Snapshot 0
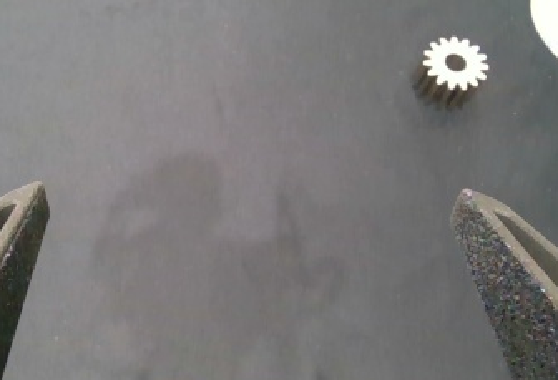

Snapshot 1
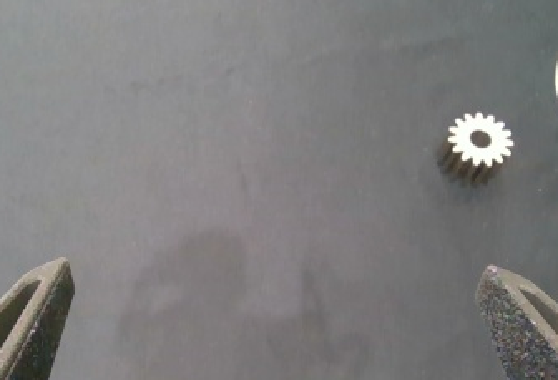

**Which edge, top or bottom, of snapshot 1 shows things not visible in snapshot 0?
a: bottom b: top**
b

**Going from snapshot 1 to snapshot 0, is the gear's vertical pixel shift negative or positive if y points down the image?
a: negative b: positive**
a

